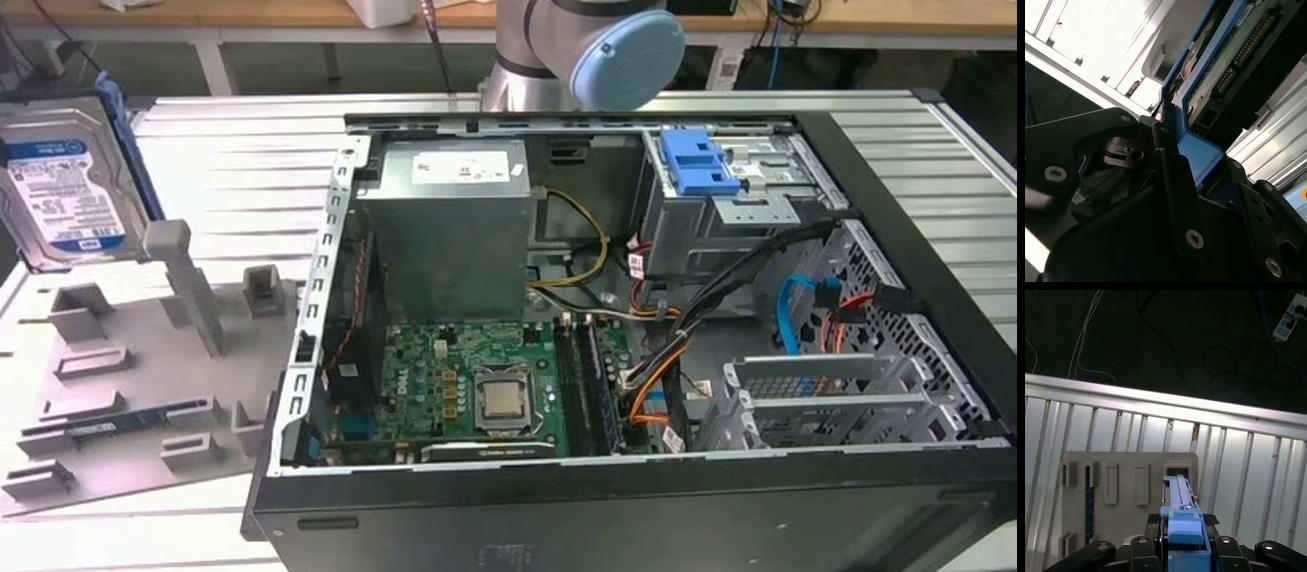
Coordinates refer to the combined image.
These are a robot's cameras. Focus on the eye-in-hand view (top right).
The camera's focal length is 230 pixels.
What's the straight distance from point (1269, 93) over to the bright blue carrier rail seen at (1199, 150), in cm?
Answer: 4.4 cm or so.
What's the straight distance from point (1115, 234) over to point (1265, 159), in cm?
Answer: 41.6 cm or so.
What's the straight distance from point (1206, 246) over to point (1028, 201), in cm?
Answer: 5.2 cm or so.
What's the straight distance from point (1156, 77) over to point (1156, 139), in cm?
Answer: 19.4 cm or so.
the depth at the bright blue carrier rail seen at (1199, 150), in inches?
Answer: I'd estimate 4.8 in.
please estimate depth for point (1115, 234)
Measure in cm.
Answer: The camera is 6.5 cm from point (1115, 234).
